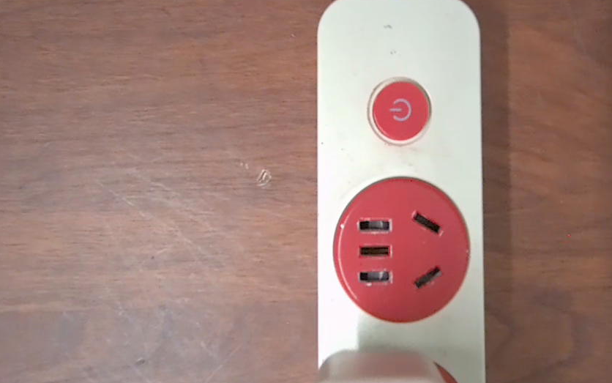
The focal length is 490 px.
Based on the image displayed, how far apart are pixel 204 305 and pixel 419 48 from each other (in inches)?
3.94

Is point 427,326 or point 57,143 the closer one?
point 427,326

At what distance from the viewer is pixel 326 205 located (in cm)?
13.5

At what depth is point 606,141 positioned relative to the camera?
5.89 inches

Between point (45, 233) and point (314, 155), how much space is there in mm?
87

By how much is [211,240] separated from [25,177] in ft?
0.199

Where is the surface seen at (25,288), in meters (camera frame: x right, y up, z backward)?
(-0.086, -0.028, -0.173)

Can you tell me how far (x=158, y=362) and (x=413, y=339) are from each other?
8.4 centimetres

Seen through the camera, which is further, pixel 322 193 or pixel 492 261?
pixel 492 261

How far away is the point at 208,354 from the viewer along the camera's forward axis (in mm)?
167

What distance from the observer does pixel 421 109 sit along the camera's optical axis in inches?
5.18

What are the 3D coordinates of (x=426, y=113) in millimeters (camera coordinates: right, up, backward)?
(34, 20, -131)

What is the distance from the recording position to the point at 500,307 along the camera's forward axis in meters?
0.155

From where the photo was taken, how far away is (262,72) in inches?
6.35

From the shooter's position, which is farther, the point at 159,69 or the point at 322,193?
the point at 159,69

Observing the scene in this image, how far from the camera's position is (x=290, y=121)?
16.1 centimetres

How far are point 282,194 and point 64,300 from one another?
0.245ft

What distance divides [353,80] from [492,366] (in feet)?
0.319

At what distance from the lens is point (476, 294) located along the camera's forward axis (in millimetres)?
129

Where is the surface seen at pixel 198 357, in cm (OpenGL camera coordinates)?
(-3.2, -4.9, -16.7)

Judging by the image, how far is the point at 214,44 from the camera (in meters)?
0.163
